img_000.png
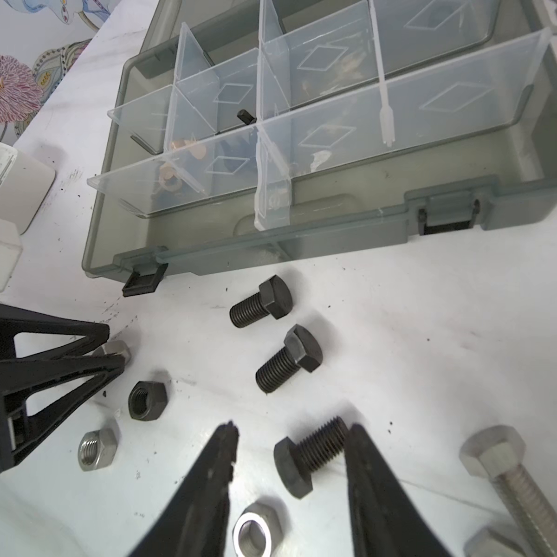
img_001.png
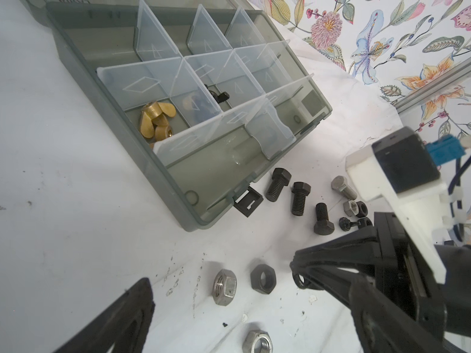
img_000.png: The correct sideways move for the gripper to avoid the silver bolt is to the left.
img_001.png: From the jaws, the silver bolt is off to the right as seen in the photo.
